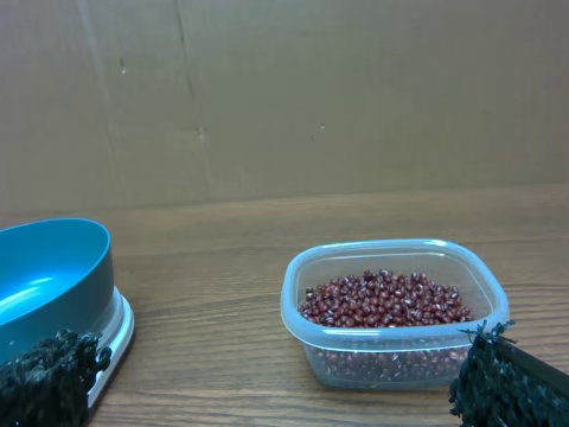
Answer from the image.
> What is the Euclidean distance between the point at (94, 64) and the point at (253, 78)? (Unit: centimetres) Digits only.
24
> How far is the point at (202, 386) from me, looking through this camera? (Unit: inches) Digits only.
12
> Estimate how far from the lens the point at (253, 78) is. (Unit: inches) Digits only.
22
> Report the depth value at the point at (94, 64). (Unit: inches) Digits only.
22
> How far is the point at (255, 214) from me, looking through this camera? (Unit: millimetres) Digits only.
595
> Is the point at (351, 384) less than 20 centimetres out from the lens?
Nope
